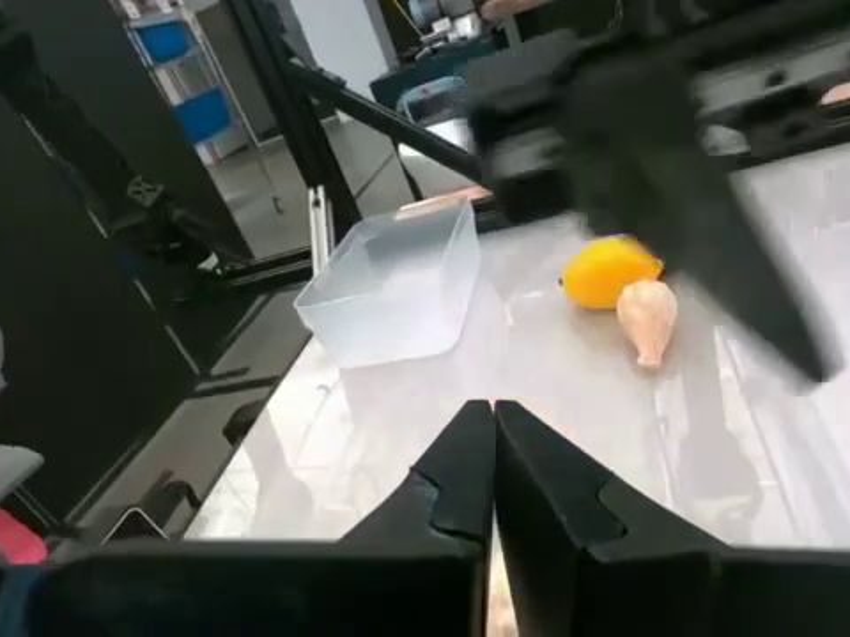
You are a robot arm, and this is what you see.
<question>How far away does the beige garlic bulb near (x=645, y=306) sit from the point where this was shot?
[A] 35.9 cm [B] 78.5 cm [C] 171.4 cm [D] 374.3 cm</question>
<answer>A</answer>
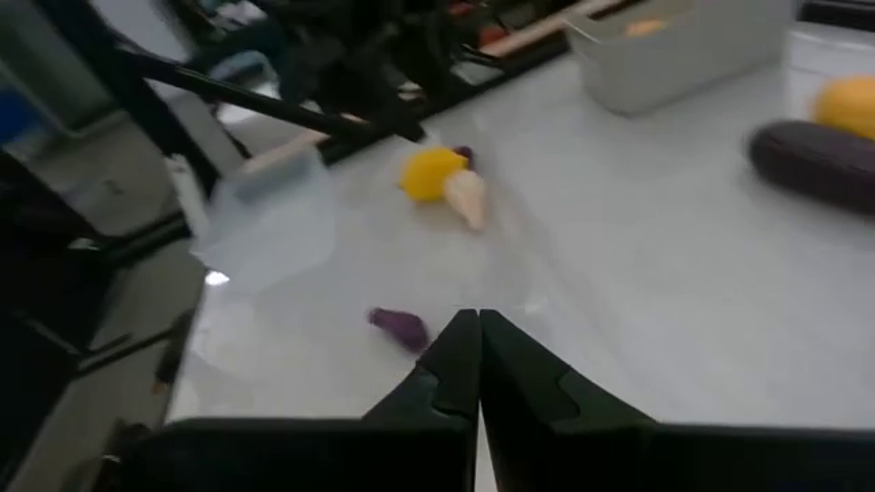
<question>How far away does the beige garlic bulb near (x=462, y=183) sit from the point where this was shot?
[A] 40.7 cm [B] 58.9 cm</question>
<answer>A</answer>
